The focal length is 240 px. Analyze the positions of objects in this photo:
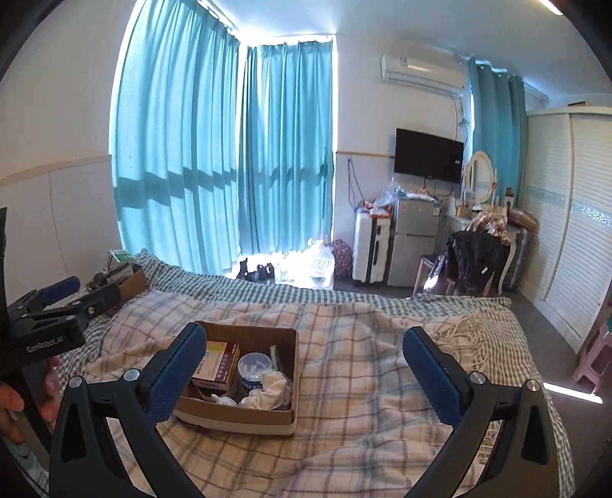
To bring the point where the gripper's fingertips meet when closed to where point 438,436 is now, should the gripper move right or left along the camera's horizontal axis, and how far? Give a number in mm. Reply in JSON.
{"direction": "right", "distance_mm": 190}

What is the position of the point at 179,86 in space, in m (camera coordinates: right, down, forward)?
(-0.791, -1.070, 1.028)

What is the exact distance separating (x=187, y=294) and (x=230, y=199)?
156.9cm

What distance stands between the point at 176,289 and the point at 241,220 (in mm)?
1783

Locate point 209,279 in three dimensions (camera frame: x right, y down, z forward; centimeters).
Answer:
(-35.1, 8.0, 80.8)

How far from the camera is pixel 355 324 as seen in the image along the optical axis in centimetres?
52.3

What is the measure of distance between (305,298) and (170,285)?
472 millimetres

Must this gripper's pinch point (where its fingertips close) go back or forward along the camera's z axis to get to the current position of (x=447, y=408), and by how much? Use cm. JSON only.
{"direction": "back", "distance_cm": 6.9}

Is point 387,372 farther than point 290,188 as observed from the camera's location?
No

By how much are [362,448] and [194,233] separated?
1626 mm

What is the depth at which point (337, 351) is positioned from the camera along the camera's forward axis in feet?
1.544

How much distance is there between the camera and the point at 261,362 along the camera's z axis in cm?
37.3

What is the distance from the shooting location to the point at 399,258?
192.0cm

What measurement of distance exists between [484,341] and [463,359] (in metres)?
0.095

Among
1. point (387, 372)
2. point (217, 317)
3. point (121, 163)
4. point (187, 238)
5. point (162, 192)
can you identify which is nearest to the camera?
point (387, 372)

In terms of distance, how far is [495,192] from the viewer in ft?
5.870

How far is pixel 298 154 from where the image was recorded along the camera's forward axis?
7.128 feet

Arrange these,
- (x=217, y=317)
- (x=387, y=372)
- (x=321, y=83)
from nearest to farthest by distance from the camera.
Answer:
(x=387, y=372)
(x=217, y=317)
(x=321, y=83)

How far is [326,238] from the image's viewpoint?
7.835 ft

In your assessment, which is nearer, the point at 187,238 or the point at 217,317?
the point at 217,317

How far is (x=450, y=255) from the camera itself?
3.922 feet

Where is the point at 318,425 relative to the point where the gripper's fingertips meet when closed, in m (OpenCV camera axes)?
(0.020, 0.253, 0.204)

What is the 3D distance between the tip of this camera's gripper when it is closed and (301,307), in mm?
501

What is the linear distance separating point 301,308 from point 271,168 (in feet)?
6.441

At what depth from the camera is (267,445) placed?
0.298m

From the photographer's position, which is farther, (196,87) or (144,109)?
(196,87)

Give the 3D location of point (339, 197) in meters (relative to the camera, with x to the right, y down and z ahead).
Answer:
(0.323, -0.577, 2.216)
